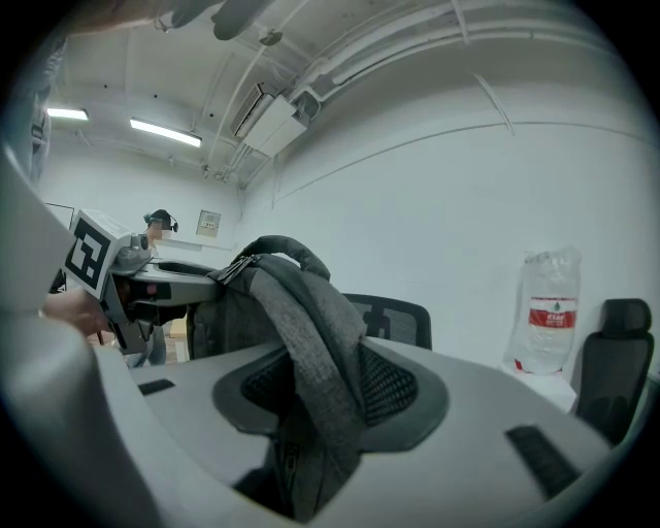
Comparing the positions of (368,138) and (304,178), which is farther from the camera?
(304,178)

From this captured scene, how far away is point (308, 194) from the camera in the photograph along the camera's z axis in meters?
1.449

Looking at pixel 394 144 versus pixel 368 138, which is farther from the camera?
pixel 368 138

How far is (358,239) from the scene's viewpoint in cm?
101.2

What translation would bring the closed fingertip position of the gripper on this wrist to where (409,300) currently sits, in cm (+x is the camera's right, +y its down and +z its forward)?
(42.3, 13.9, 65.2)

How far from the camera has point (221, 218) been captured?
2789mm

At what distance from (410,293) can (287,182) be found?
1.867 meters

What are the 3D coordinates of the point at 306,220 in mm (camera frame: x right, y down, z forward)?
(-225, -412, 1413)

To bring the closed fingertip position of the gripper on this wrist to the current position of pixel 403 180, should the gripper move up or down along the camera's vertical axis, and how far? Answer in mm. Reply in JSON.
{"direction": "up", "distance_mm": 558}

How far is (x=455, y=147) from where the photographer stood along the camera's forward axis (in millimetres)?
614

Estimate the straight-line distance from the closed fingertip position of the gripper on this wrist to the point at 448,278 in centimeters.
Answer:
77.9

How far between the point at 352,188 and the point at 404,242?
23.19 inches

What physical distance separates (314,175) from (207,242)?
264.4 cm

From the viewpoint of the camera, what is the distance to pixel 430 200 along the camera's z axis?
2.364 feet

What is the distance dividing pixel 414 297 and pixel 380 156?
967mm

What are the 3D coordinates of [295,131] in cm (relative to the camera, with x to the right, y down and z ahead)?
(-40.2, -150.9, 143.2)

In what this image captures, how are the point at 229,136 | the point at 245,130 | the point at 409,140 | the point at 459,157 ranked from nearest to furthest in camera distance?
the point at 459,157 < the point at 409,140 < the point at 245,130 < the point at 229,136

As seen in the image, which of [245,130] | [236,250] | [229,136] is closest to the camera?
[245,130]

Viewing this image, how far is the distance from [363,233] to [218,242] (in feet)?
10.243

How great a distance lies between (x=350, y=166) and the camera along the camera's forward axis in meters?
1.128

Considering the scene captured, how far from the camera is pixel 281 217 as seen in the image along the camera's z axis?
176.8 cm

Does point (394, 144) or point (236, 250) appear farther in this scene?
point (236, 250)

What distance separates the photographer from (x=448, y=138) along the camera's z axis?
0.638 meters

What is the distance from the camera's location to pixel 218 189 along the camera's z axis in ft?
8.744

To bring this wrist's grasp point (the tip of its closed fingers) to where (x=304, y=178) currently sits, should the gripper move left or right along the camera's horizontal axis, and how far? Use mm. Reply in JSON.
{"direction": "left", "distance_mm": 273}

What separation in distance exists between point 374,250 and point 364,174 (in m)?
0.575

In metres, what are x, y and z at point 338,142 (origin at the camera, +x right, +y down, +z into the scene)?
(0.075, -1.155, 1.261)
